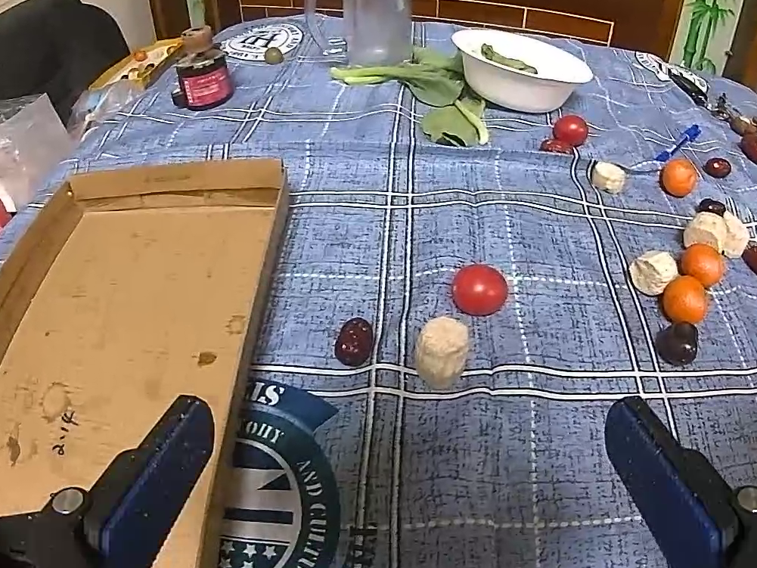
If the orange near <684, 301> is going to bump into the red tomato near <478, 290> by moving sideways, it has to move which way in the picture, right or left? left
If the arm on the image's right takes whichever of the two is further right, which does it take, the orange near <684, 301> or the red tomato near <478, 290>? the orange
